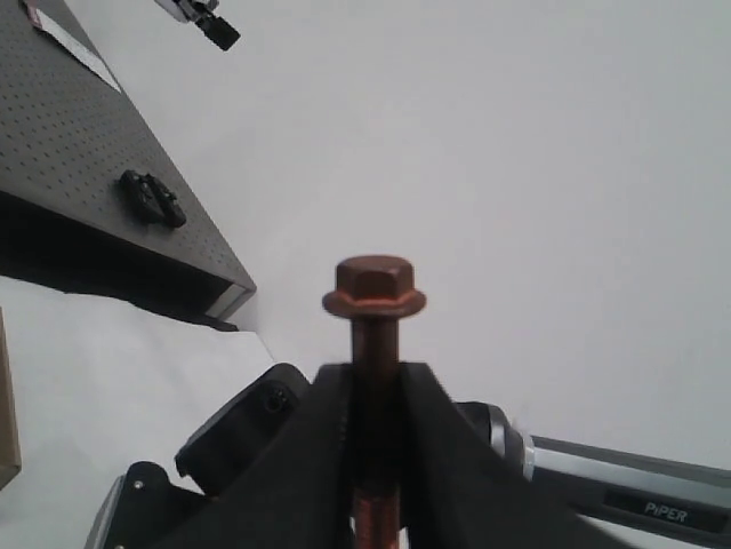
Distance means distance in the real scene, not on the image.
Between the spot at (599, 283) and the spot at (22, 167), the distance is 703 mm.
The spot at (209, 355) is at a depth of 776 mm.
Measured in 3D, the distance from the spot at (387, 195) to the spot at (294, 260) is 194 mm.
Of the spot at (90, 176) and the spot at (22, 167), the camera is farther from the spot at (90, 176).
